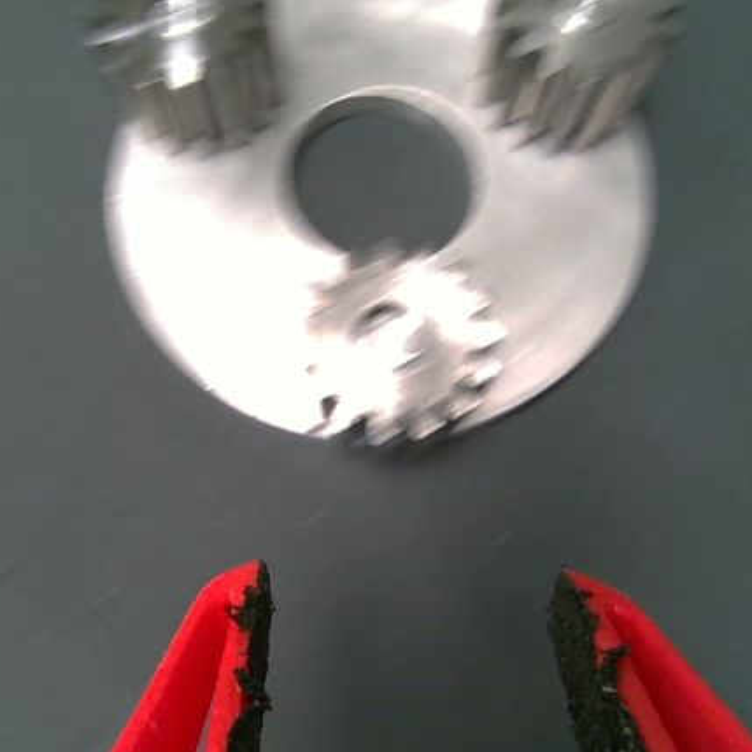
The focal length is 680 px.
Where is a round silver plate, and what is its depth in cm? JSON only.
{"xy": [221, 260], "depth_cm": 18.1}
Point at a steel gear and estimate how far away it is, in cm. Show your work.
Position in the image: (190, 60)
Edges: (107, 72), (274, 72)
Apparent span = 274 - 107 = 167 px
True span: about 4.3 cm
Depth = focal length * true span / apparent span = 680 * 4.3 / 167 = 17.5 cm
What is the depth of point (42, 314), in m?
0.185
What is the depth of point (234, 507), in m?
0.175
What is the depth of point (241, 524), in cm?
17.4
